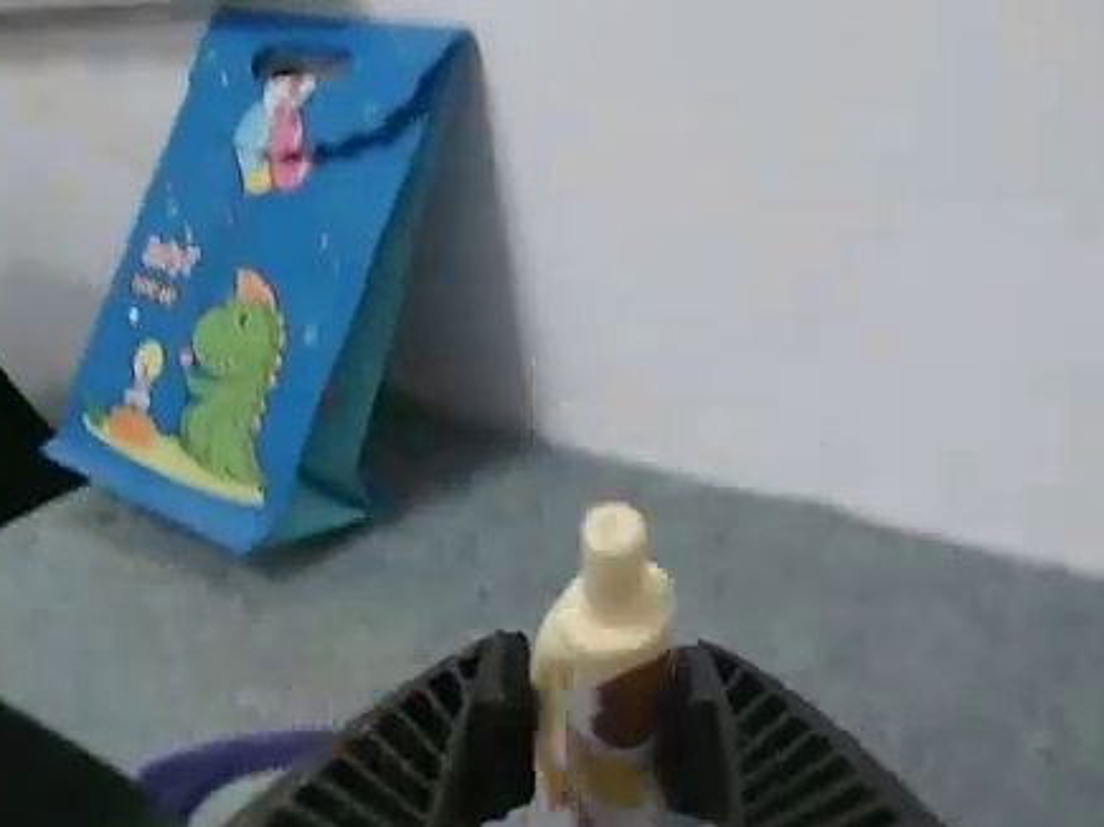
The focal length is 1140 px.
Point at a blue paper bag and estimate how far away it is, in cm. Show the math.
Position in the image: (285, 267)
Edges: (196, 533), (311, 15)
Apparent span = √((311 - 196)² + (533 - 15)²) = 531 px
Real span ≈ 26.5 cm
Depth = focal length · real span / apparent span = 1140 · 26.5 / 531 = 56.9 cm
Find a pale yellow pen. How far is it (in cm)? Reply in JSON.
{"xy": [610, 599], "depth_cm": 11.2}
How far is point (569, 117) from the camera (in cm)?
51.7
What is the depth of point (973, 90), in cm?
40.3
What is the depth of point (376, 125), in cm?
52.7
